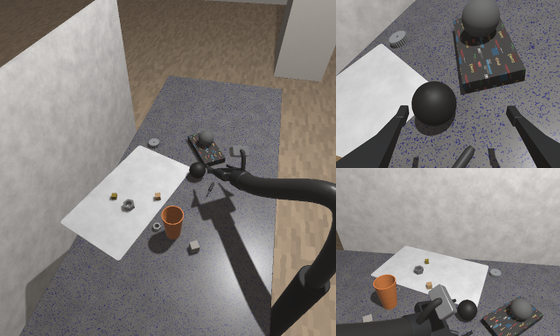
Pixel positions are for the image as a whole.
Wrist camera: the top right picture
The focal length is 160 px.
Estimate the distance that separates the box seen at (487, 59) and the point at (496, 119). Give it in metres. Approximately 0.100 m
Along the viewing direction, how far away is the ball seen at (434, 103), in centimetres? Approximately 21.1 cm
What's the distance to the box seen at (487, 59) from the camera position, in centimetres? Approximately 27.2 cm
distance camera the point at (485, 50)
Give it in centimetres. Approximately 28.5 cm
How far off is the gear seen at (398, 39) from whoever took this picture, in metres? Approximately 0.420 m
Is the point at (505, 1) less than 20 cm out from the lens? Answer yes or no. No
